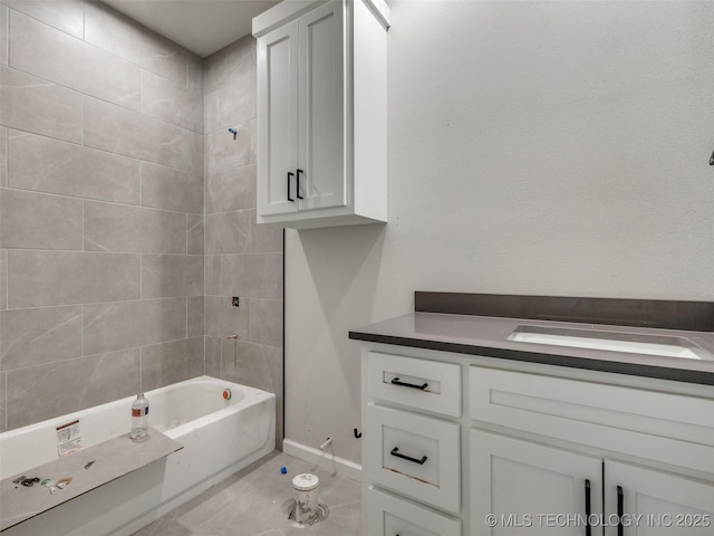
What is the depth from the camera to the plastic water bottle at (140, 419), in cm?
169.6
